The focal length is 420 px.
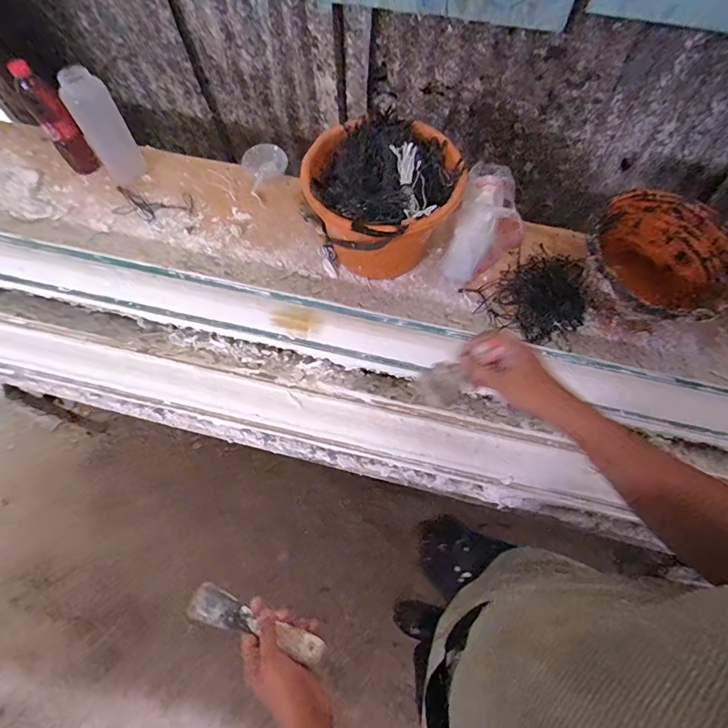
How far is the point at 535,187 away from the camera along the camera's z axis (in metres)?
1.406

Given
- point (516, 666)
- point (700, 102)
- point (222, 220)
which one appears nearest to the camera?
point (516, 666)

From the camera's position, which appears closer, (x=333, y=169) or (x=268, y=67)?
(x=333, y=169)

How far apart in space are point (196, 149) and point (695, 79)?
1.570 metres

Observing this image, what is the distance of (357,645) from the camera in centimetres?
133.4

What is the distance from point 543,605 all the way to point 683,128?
134.8 cm

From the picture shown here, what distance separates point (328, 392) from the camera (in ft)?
2.370

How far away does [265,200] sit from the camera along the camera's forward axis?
956 millimetres

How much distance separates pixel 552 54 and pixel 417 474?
3.526 feet

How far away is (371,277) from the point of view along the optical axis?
0.883 meters

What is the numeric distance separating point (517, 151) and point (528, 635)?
4.440ft

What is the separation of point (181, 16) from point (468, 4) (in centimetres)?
82.1

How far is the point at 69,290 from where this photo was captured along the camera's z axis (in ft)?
2.592

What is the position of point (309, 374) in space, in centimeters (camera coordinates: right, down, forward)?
(-9.7, 1.8, 75.2)

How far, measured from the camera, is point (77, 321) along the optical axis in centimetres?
80.2

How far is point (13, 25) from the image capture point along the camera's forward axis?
4.413ft

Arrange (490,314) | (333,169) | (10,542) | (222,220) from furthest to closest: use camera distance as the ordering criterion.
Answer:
(10,542), (222,220), (490,314), (333,169)

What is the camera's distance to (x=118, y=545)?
1469 millimetres

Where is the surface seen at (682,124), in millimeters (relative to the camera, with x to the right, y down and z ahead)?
(864, -651, 1151)

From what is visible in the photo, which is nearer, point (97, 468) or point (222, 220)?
point (222, 220)

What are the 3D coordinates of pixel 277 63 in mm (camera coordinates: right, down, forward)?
(-255, -888, 1253)

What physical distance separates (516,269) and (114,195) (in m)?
0.893

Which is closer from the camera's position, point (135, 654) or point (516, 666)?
point (516, 666)
